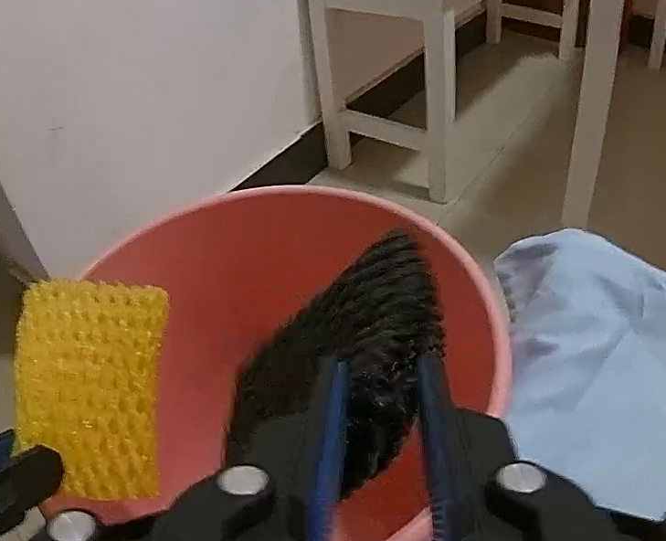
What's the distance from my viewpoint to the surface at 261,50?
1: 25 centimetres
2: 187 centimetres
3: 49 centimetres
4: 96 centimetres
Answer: 4
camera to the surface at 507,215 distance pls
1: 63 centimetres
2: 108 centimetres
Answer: 2
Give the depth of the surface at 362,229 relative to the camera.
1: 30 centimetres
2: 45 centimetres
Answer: 1
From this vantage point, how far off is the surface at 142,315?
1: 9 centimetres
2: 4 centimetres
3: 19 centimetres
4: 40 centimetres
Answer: 3
